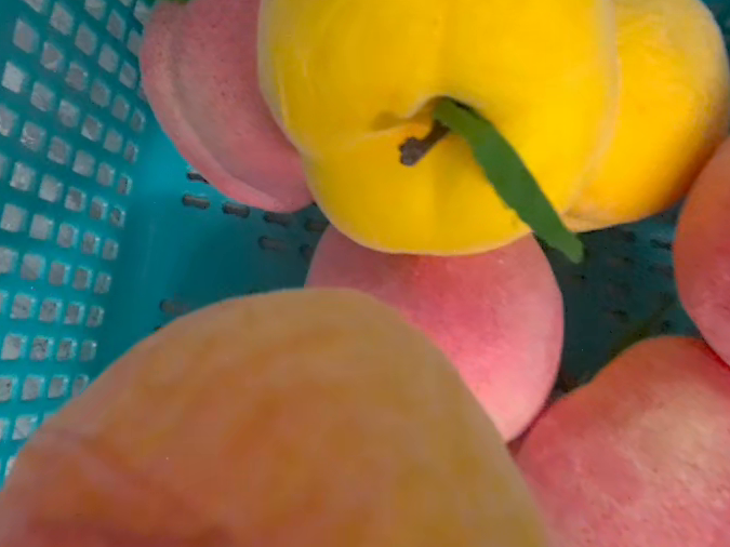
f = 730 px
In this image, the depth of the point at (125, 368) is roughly 8.3 cm.
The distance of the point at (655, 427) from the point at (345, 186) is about 9.8 cm.
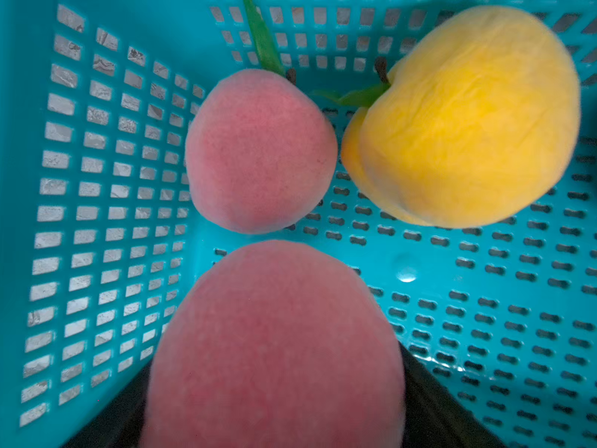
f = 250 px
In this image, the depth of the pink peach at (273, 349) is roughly 6.4 cm.
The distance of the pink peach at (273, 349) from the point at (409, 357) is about 5.2 cm.
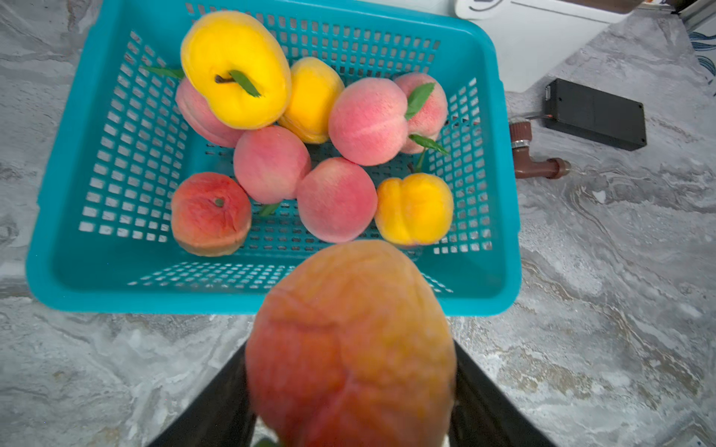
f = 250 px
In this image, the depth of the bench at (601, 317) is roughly 31.9 cm.
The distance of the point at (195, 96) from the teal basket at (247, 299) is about 18.1 cm.
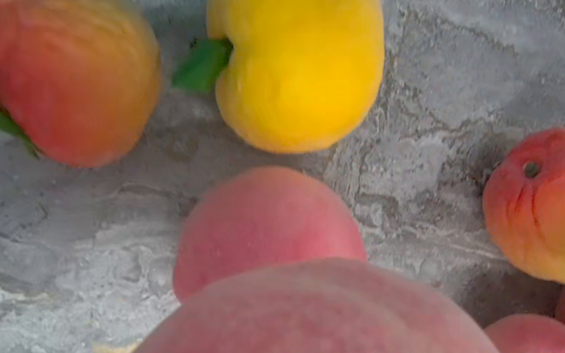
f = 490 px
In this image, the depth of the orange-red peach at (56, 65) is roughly 16.6 cm.
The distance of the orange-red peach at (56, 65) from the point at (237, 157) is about 9.6 cm.
